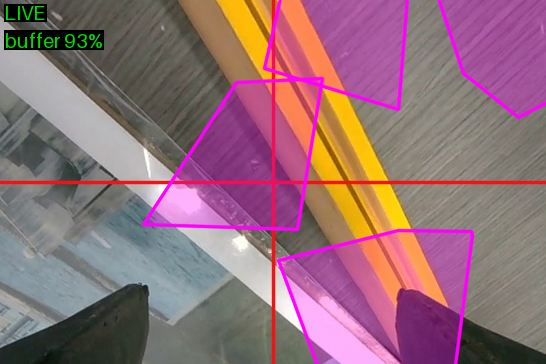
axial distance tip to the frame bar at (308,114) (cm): 4.4
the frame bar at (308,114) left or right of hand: right
